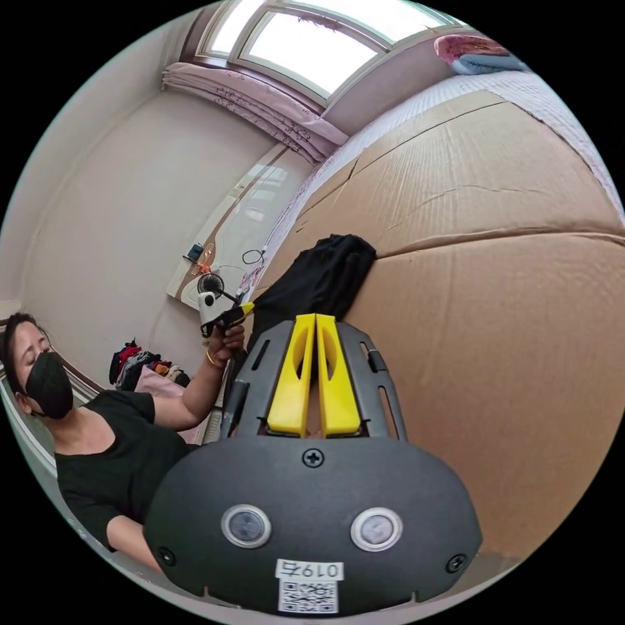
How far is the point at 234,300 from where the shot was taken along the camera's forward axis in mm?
1479

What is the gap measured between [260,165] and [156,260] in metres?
1.513

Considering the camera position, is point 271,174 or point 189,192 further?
point 271,174

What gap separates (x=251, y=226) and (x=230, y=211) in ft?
0.918

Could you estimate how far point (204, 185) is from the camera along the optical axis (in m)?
1.403

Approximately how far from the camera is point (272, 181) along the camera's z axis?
5.526 feet

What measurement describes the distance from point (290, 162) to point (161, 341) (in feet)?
8.154

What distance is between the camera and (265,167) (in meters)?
1.623

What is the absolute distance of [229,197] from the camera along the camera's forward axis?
1.518 m

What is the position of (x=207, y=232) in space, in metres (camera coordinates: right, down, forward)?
(-1.020, -0.832, 1.475)

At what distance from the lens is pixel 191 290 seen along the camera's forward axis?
147.2 centimetres

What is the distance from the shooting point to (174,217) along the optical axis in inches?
52.35

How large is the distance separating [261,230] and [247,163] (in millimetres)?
906

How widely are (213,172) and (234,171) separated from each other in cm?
23.4

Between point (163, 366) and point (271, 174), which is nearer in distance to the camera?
point (163, 366)

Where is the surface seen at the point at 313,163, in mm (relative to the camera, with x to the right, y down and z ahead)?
(9, -1966, 1824)

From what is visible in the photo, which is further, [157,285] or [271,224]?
[271,224]

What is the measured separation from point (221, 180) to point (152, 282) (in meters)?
1.282

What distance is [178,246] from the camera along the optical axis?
4.596 ft

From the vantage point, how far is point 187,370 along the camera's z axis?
1.610 m

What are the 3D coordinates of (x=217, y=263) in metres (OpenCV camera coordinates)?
(-0.900, -0.514, 1.547)
